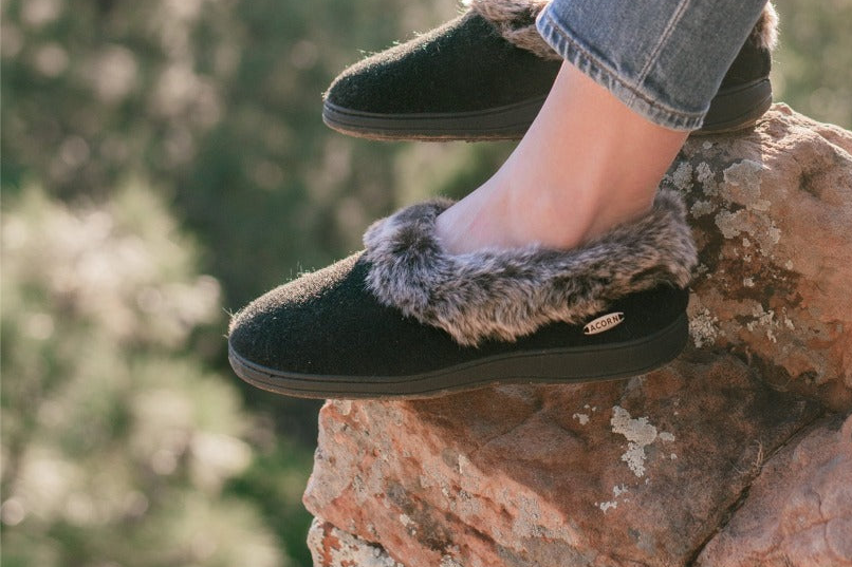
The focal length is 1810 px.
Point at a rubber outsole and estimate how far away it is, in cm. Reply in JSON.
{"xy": [484, 370], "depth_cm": 107.9}
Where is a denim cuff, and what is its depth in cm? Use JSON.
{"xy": [612, 76], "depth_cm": 97.9}
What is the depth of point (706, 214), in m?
1.204
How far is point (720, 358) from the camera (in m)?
1.165
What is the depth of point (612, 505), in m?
1.091
